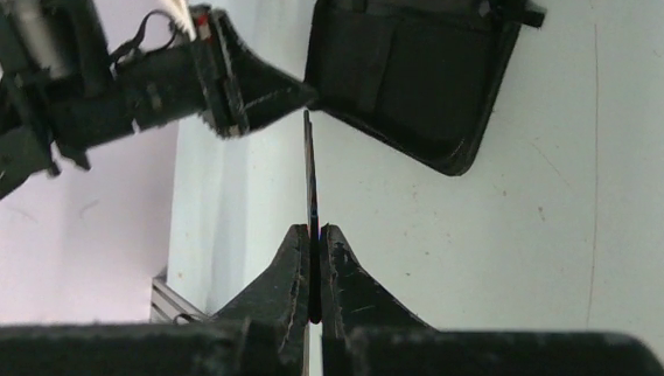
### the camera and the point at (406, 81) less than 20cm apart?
no

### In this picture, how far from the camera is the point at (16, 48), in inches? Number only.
12.1

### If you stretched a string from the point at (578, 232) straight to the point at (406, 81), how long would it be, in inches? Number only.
6.0

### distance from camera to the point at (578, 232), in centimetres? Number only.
25.9

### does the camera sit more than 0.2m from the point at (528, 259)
yes

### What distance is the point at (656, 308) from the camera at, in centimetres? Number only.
22.9

